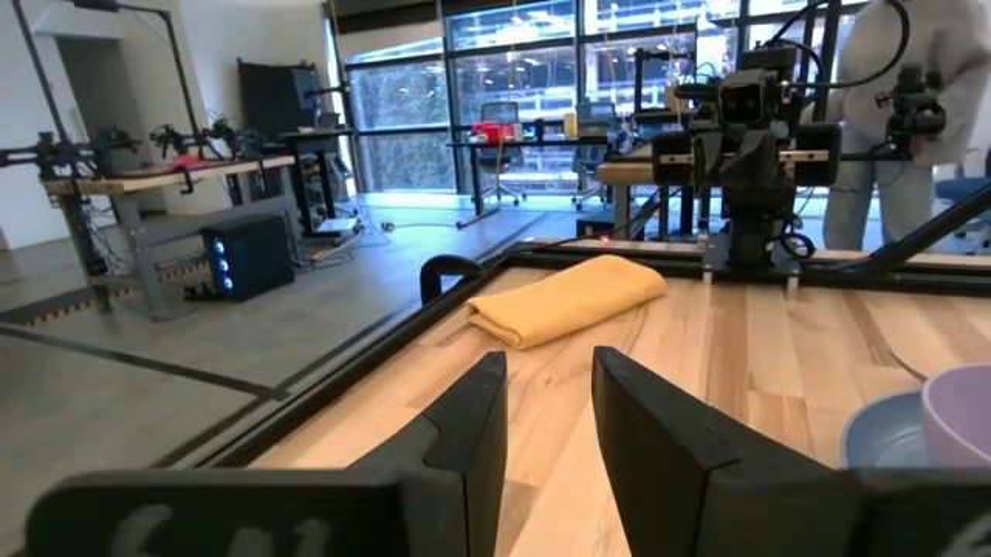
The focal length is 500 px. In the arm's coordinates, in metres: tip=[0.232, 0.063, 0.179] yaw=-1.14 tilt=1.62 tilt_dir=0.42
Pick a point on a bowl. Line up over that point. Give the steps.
Bowl: at (954, 392)
Spot straight below the gripper: below the image
Error right in the image ≈ 0.263 m
Error up in the image ≈ 0.171 m
Image right, in the arm's axes = (cos(yaw), sin(yaw)) = (cos(-1.14), sin(-1.14)) = (0.418, -0.909)
Image up, in the arm's axes = (-sin(yaw), cos(yaw)) = (0.909, 0.418)
Move = error right · image right + error up · image up = 0.263 · (0.418, -0.909) + 0.171 · (0.909, 0.418) = (0.265, -0.168) m
Goal = tip + move = (0.232, 0.063) + (0.265, -0.168) = (0.497, -0.105) m
Distance to move = √(0.265² + (-0.168)²) = 0.314 m
Lined up before moving (within 0.02 m)? 0.314 ≥ 0.02, so no
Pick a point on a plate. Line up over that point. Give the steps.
Plate: at (883, 443)
Spot straight below the gripper: below the image
Error right in the image ≈ 0.249 m
Error up in the image ≈ 0.196 m
Image right, in the arm's axes = (cos(yaw), sin(yaw)) = (cos(-1.14), sin(-1.14)) = (0.418, -0.909)
Image up, in the arm's axes = (-sin(yaw), cos(yaw)) = (0.909, 0.418)
Move = error right · image right + error up · image up = 0.249 · (0.418, -0.909) + 0.196 · (0.909, 0.418) = (0.282, -0.144) m
Goal = tip + move = (0.232, 0.063) + (0.282, -0.144) = (0.514, -0.081) m
Distance to move = √(0.282² + (-0.144)²) = 0.317 m
Lined up before moving (within 0.02 m)? 0.317 ≥ 0.02, so no
